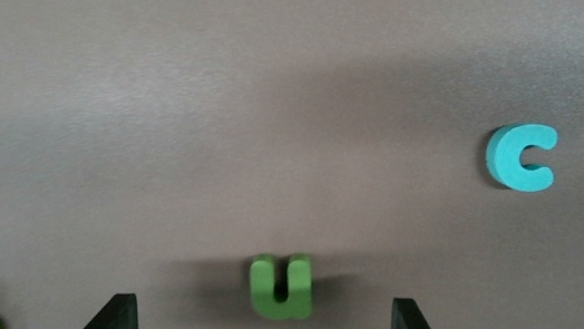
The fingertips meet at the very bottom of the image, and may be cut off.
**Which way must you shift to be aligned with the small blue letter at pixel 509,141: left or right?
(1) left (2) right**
2

